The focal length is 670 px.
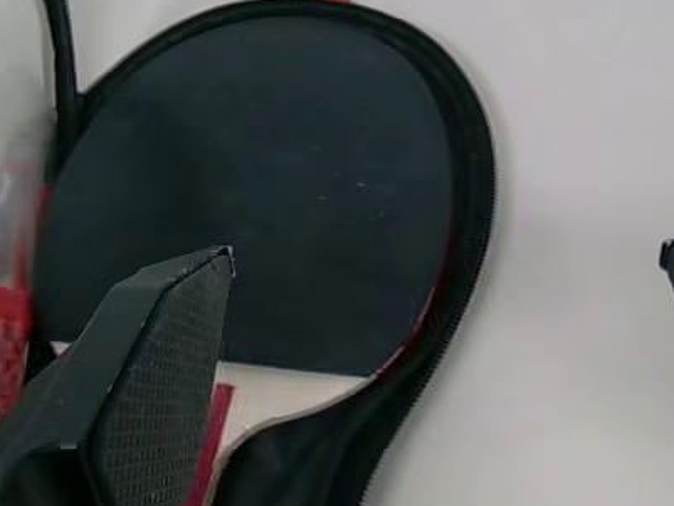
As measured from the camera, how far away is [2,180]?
286mm

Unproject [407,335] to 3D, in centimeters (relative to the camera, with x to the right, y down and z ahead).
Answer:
(2.3, 2.7, 21.8)

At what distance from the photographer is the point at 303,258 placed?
238mm

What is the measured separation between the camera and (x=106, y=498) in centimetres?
6.5

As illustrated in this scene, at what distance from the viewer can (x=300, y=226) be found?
244 mm

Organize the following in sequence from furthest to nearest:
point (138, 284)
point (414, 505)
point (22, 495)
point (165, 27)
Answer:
1. point (165, 27)
2. point (414, 505)
3. point (138, 284)
4. point (22, 495)

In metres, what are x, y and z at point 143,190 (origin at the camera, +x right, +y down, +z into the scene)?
(-0.076, -0.025, 0.264)

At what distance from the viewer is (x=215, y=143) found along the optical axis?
0.878ft

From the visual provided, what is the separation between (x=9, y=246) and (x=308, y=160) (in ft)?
0.411

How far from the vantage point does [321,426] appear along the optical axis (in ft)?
0.684

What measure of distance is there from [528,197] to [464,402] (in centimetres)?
7.8

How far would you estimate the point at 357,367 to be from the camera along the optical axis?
0.217 meters

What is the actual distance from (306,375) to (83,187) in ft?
0.401

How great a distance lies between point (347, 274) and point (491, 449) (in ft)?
0.242

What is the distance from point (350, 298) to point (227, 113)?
3.92 inches

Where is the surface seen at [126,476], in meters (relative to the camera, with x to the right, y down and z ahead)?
(-0.021, 0.022, 0.069)

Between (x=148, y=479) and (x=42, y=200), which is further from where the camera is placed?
(x=42, y=200)

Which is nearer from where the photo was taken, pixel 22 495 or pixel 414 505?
pixel 22 495

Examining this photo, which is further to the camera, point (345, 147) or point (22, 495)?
point (345, 147)

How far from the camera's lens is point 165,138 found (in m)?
0.273

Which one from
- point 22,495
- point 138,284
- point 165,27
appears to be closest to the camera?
point 22,495

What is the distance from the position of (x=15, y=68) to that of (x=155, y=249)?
134mm

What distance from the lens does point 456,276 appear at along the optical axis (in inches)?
8.80
